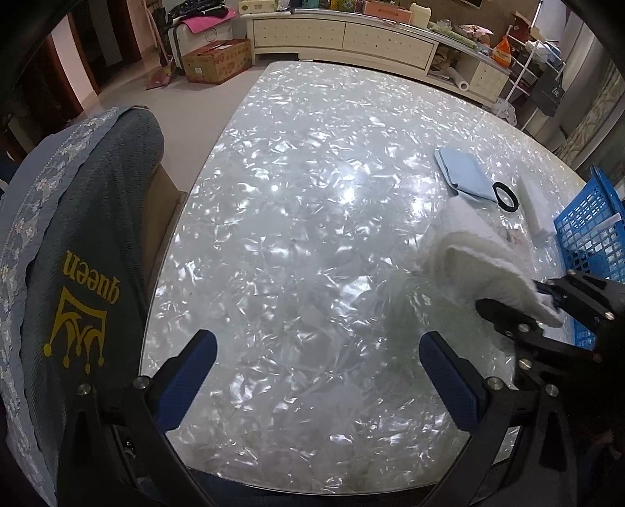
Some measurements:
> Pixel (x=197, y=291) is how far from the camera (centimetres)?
Relative to the camera, pixel (x=197, y=291) sits at a depth of 17.3cm.
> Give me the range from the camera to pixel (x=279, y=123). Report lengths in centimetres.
Pixel (x=279, y=123) lies at roughly 25.1cm from the camera.
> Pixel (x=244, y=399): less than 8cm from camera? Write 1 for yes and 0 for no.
0
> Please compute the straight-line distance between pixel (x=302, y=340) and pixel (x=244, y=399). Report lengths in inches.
In the real scene, pixel (x=302, y=340) and pixel (x=244, y=399) are separated by 2.5in, point to point.
